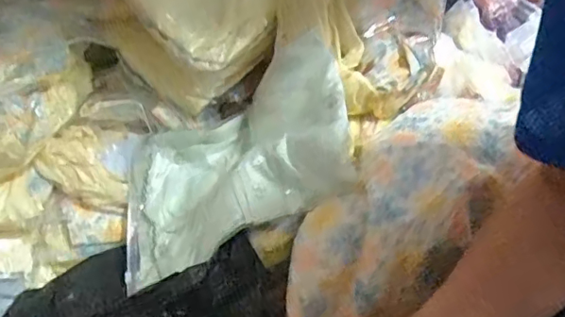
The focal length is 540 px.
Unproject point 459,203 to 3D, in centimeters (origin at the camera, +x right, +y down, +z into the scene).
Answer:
(15.5, 3.9, 47.3)

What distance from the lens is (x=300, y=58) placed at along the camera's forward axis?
23.86 inches

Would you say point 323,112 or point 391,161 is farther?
point 323,112

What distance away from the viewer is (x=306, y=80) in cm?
58.7

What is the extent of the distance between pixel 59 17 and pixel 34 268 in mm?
296

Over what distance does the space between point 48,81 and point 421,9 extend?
449mm

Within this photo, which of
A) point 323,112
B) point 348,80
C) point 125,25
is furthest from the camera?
point 125,25

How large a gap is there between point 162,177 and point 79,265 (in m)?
0.133

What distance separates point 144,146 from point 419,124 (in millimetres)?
326

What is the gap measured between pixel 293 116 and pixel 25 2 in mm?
349

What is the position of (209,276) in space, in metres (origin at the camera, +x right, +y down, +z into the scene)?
(-0.066, 0.107, 0.487)

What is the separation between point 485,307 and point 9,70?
21.38 inches

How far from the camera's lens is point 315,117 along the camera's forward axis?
0.548 meters

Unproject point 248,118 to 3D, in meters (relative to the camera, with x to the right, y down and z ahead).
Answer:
(-0.042, -0.049, 0.662)

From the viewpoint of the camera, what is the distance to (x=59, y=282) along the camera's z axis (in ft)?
1.931

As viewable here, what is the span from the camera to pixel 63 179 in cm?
62.4

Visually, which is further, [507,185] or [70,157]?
[70,157]

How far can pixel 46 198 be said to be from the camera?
0.618 metres

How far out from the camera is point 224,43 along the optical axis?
0.633 meters

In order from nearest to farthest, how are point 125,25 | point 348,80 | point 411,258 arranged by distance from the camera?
point 411,258, point 348,80, point 125,25

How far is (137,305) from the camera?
0.478 metres

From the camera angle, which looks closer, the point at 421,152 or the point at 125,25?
the point at 421,152

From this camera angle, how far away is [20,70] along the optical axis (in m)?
0.615
